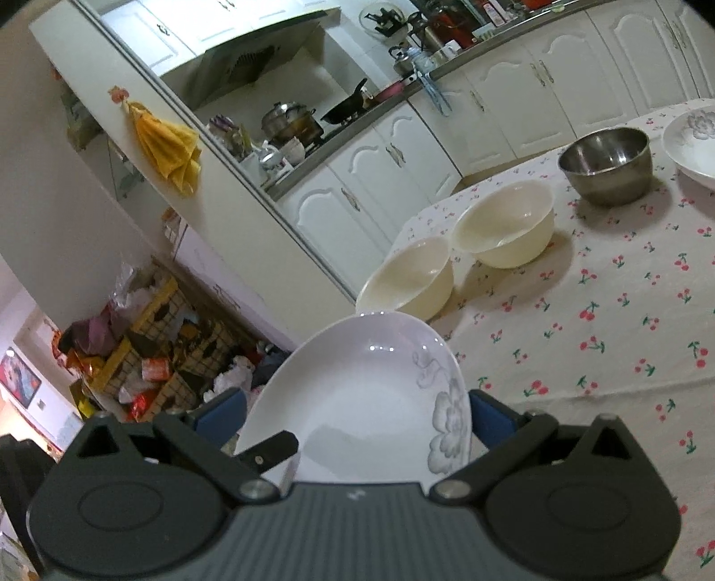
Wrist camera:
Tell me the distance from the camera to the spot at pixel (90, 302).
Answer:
1049 mm
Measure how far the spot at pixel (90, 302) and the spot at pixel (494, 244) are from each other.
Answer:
1436 mm
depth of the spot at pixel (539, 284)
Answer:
233 mm
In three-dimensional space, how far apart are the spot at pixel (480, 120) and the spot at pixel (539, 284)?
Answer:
1587 mm
